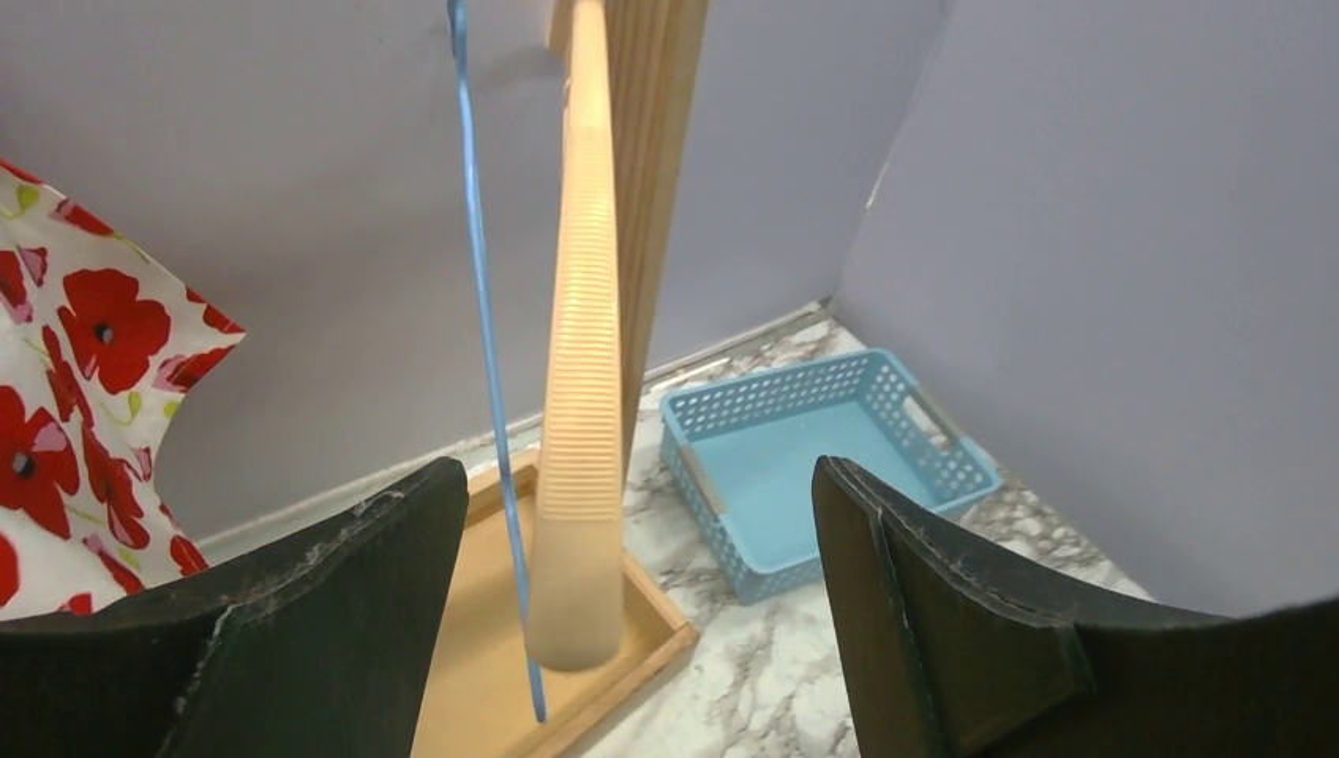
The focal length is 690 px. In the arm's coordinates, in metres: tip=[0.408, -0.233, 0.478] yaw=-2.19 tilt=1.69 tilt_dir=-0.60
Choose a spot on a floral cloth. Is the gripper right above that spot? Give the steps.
Floral cloth: pixel (114, 338)
Going straight down, the gripper lands at: (617, 593)
Error right in the image ≈ -0.274 m
Error up in the image ≈ 0.192 m
Image right, in the arm's axes = (cos(yaw), sin(yaw)) = (cos(-2.19), sin(-2.19)) = (-0.580, -0.814)
Image up, in the arm's axes = (-sin(yaw), cos(yaw)) = (0.814, -0.580)
Move = error right · image right + error up · image up = -0.274 · (-0.580, -0.814) + 0.192 · (0.814, -0.580) = (0.315, 0.112) m
Goal = tip + move = (0.408, -0.233) + (0.315, 0.112) = (0.723, -0.121) m
Distance to move = √(0.315² + 0.112²) = 0.334 m
Lined up (within 0.02 m)? 0.334 ≥ 0.02, so no
